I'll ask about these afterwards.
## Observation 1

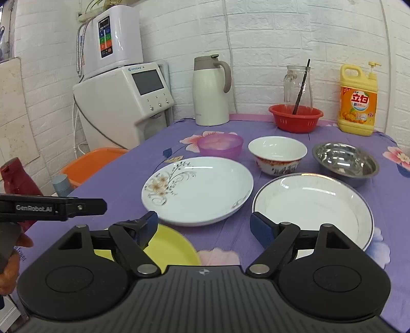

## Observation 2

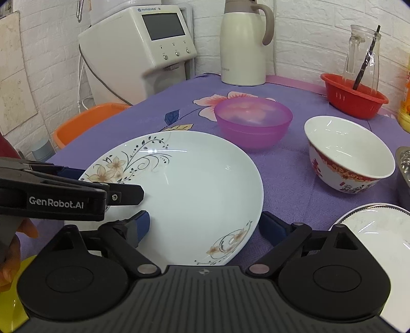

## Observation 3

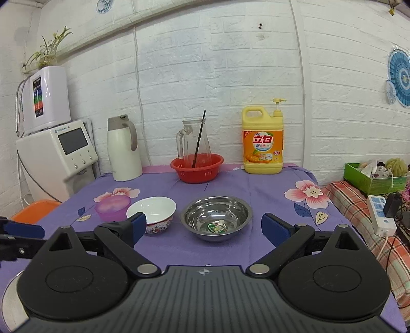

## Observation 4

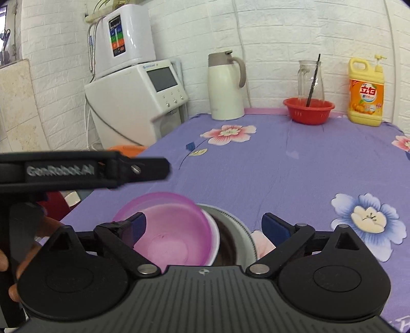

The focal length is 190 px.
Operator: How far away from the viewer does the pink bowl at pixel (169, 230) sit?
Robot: About 20 cm.
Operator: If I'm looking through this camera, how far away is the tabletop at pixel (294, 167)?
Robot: About 35 cm.
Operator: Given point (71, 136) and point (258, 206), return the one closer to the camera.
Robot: Point (258, 206).
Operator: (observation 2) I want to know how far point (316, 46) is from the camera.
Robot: About 40 cm.
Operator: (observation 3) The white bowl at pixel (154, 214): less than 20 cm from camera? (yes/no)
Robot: No.
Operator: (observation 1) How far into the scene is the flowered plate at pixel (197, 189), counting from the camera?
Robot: About 33 cm.
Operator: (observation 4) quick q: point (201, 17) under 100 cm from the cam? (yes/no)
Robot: Yes.
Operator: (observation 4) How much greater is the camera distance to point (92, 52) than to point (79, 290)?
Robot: About 55 cm.
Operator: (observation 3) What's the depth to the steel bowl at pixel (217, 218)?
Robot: About 42 cm.
